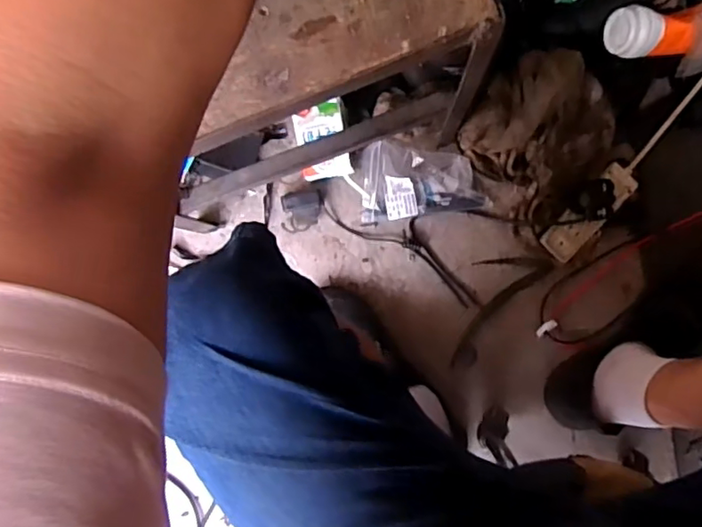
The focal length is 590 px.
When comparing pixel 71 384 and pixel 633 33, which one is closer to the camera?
pixel 71 384

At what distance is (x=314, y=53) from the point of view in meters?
0.440

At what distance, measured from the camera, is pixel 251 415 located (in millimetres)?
358

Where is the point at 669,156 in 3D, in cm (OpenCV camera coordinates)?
(41.3, -13.9, 77.6)

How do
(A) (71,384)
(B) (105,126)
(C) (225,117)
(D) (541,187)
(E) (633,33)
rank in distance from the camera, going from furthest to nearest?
(D) (541,187) → (E) (633,33) → (C) (225,117) → (B) (105,126) → (A) (71,384)

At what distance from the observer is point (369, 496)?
0.398 m

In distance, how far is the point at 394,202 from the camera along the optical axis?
30.91 inches

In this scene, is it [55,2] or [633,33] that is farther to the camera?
[633,33]

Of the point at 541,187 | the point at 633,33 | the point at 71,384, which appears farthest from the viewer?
the point at 541,187

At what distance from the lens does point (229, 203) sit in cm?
80.1

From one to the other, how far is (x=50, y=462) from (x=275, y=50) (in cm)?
38.4

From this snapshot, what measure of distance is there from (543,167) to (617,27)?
0.181 meters

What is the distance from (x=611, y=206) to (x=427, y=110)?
0.295 meters

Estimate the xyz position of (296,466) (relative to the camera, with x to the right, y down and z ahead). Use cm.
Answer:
(-3.4, 12.8, 37.2)

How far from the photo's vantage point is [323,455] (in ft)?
1.230

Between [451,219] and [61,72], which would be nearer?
[61,72]

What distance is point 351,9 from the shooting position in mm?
437

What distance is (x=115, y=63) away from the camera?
0.456 ft

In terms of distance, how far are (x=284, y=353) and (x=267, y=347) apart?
13 millimetres

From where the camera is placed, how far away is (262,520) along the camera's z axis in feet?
1.278

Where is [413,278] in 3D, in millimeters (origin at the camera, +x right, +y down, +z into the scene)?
(85, 20, 805)

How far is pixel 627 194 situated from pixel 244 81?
0.560m
